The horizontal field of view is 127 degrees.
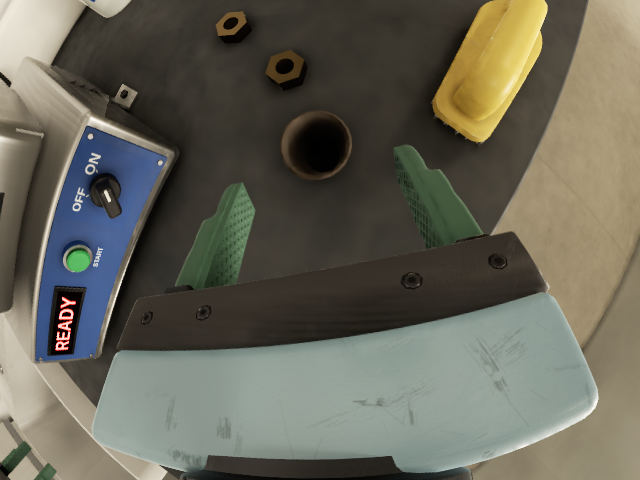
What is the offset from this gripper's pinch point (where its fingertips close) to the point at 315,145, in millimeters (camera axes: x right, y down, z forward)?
(-3, -43, 71)

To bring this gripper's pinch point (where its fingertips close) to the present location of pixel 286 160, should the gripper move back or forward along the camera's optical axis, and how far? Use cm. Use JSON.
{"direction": "forward", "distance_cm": 3.5}

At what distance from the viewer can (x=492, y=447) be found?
31 millimetres

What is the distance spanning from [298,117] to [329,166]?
0.051m

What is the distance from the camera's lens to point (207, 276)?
0.099 metres

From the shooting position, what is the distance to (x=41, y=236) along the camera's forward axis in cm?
15.4

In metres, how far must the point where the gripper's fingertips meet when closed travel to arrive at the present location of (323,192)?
0.076

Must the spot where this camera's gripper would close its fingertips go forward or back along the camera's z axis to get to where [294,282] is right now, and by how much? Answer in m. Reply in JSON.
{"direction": "back", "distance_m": 0.082}

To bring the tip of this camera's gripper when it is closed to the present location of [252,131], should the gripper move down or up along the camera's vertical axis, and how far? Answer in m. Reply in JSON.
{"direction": "up", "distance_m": 0.060}

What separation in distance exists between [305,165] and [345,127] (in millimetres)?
48

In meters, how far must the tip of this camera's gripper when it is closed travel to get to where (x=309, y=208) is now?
0.079

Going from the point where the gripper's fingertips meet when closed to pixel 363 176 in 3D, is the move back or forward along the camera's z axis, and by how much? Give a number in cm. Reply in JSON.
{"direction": "forward", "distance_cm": 7.0}

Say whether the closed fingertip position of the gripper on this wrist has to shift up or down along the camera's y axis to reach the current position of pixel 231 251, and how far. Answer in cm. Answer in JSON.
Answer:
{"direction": "down", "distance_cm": 3.7}

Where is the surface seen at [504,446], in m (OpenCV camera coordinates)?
(0.029, 0.032, 0.030)

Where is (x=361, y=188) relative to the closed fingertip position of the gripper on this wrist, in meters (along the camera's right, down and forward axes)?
(0.032, -0.008, 0.071)

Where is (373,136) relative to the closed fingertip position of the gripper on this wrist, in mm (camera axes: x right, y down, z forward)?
(42, -50, 66)

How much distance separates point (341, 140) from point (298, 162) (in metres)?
0.034

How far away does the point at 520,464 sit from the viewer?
0.834 m

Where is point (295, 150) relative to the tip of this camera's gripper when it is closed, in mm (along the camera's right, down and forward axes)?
(-18, -33, 52)

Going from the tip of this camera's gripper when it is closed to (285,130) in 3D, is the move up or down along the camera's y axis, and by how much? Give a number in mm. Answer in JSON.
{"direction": "up", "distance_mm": 41}
